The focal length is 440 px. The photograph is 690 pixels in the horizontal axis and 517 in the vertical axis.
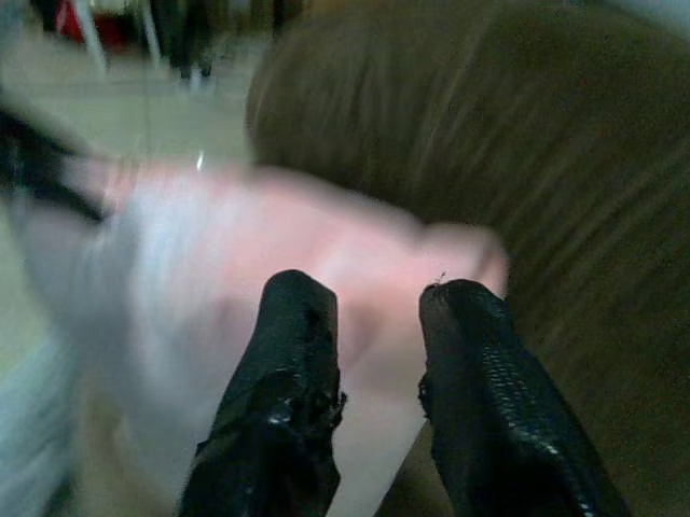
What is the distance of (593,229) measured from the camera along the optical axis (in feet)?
1.452

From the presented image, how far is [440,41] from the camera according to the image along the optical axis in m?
0.577

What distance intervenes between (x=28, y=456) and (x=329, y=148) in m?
0.539

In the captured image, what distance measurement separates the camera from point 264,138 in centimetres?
70.9

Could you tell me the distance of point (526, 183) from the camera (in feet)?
1.677

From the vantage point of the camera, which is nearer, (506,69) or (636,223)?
(636,223)

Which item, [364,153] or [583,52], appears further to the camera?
[364,153]

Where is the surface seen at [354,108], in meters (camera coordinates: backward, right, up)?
(-0.641, 0.012, 0.216)

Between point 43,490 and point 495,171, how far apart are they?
613 mm

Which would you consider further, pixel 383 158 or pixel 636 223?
pixel 383 158

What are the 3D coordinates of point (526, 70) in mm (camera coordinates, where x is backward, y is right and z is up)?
(-519, 216, 221)

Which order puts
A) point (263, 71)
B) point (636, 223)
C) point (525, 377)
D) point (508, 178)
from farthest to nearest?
point (263, 71)
point (508, 178)
point (636, 223)
point (525, 377)

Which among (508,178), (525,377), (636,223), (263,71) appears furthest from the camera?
(263,71)

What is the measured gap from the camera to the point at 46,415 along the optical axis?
0.499 meters

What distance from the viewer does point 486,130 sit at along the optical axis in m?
0.555

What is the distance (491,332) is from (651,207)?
0.424m

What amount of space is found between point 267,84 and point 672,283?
22.24 inches

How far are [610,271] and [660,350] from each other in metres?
0.090

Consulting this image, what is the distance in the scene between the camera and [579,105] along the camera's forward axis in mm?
473

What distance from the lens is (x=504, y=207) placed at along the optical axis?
21.12 inches

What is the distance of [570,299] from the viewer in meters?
0.452

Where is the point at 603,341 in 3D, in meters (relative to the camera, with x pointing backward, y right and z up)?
(-0.407, 0.240, -0.081)

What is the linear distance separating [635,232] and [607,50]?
0.206m
